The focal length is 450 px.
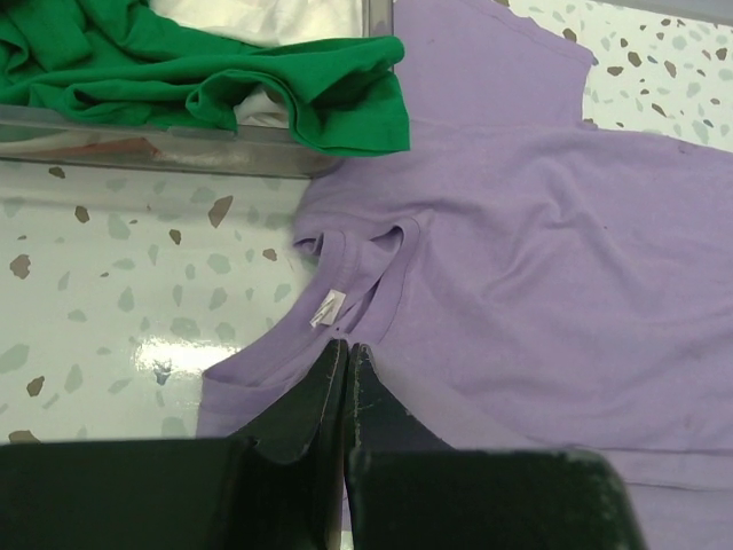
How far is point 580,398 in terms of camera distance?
1.060 feet

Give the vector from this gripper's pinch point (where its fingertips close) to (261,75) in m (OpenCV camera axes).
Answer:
(-0.047, -0.125, 0.071)

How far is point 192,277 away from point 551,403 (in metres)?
0.269

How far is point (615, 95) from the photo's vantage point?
0.427 m

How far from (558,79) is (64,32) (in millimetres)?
403

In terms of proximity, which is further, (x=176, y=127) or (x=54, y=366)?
(x=54, y=366)

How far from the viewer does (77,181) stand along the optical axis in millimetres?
315

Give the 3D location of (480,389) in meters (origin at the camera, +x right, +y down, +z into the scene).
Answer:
(0.075, 0.078, 0.315)

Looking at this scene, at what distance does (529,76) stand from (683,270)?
0.725ft

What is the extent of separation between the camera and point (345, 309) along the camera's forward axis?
1.041ft

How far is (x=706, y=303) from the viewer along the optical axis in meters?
0.371

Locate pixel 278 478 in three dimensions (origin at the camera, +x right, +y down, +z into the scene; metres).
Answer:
(-0.009, 0.019, 0.043)

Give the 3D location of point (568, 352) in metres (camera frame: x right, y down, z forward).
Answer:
(0.146, 0.055, 0.333)

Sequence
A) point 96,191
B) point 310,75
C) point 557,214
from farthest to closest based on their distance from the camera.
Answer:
point 557,214 → point 96,191 → point 310,75

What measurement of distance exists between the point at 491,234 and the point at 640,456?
194mm

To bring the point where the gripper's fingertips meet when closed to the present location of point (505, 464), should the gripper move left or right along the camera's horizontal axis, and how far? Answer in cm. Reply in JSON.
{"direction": "right", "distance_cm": 1.8}

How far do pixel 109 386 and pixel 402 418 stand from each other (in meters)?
0.264

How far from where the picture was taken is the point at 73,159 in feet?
0.976

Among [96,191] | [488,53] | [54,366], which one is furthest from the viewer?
[488,53]

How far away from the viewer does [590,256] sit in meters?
0.365

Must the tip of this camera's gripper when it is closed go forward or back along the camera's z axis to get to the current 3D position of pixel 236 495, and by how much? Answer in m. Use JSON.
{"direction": "back", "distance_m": 0.113}

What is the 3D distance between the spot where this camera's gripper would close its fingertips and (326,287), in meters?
0.162

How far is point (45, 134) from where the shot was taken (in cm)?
25.8

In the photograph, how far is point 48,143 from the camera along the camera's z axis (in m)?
0.271

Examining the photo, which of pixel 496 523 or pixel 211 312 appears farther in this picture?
pixel 211 312

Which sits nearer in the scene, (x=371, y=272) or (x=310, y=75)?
(x=310, y=75)

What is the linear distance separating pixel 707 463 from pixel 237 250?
37.8 centimetres
